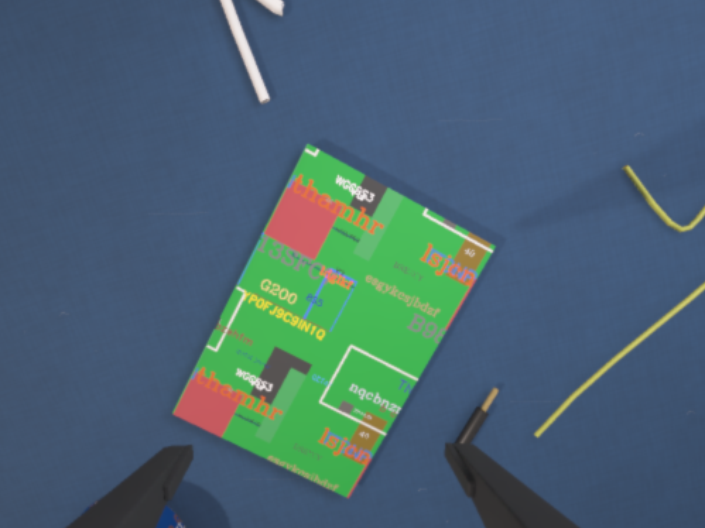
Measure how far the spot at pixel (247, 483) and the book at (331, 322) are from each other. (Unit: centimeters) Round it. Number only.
14
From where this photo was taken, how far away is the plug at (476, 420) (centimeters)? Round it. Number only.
27
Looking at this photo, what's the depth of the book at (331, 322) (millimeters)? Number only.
256
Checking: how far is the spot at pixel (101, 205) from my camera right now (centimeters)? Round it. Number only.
24
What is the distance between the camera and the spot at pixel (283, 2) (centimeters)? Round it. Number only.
25
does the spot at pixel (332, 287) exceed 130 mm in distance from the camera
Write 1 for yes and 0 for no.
1
